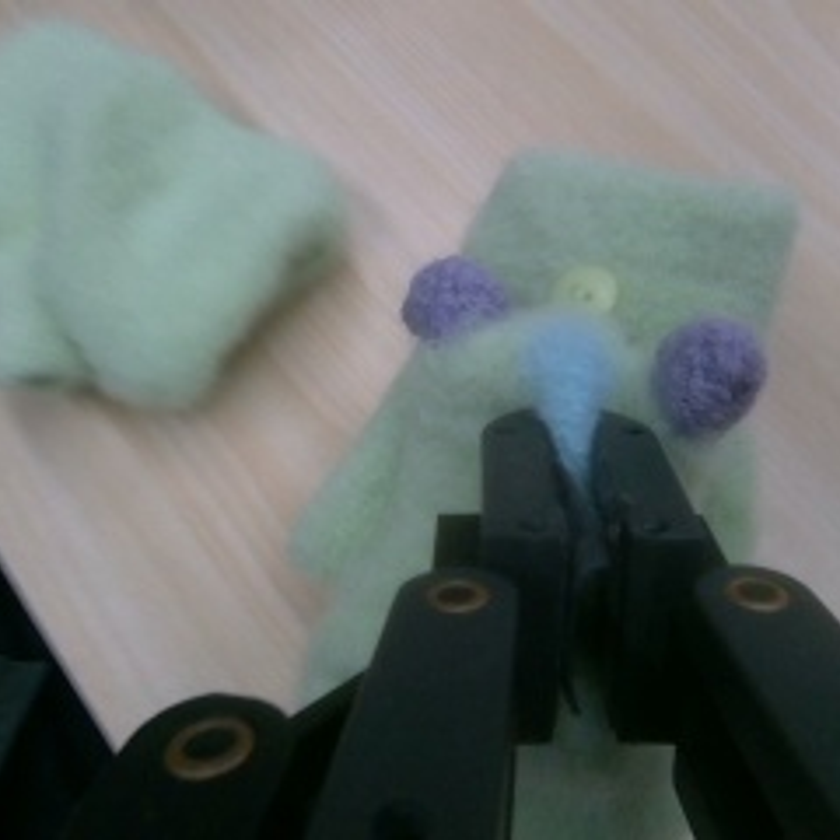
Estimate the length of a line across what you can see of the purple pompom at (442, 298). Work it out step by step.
Real size ≈ 1.7 cm
Endpoints: (404, 314), (495, 278)
Size in the image = √((495 − 404)² + (314 − 278)²) = 98 px
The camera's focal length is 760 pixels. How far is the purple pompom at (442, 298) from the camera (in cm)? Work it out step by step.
Distance from the camera = focal length × real size ÷ size in the image = 760 × 1.7 ÷ 98 = 13.2 cm
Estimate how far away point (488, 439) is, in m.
0.097
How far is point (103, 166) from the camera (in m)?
0.172
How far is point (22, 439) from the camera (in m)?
0.174
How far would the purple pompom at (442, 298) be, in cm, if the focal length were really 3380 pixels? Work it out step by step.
Distance from the camera = focal length × real size ÷ size in the image = 3380 × 1.7 ÷ 98 = 58.6 cm
